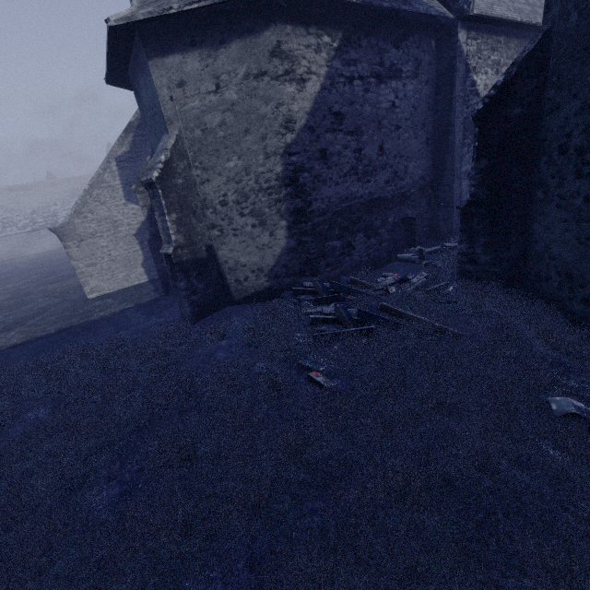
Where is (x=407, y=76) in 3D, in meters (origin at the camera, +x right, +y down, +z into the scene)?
(3.46, -6.68, 9.04)

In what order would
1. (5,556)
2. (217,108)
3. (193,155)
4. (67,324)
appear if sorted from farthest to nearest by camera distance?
(67,324), (193,155), (217,108), (5,556)

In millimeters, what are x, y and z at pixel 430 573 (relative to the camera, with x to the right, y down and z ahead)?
(1136, 2330, 2465)

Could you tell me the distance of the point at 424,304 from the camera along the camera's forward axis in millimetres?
6637

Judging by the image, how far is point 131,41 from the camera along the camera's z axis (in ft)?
24.8

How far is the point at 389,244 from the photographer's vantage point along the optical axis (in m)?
10.4

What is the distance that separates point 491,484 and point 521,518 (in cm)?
35

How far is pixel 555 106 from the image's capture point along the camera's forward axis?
5031 mm

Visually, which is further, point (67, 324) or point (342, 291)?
point (67, 324)

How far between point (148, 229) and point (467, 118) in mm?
11832

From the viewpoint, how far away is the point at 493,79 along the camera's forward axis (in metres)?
10.4

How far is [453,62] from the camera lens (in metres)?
9.23

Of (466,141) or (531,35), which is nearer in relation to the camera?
(466,141)

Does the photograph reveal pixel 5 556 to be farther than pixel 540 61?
No

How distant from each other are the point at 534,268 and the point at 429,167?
6.14 m

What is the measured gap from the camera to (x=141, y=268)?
14375 mm

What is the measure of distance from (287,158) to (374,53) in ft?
13.1

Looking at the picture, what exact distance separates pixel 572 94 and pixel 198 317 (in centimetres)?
922

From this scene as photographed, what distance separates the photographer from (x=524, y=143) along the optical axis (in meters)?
5.70

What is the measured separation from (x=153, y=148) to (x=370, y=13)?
751 centimetres

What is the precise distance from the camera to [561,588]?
2.23 m

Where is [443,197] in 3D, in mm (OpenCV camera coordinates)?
(5524, -3609, 10945)

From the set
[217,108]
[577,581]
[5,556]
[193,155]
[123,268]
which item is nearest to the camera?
[577,581]
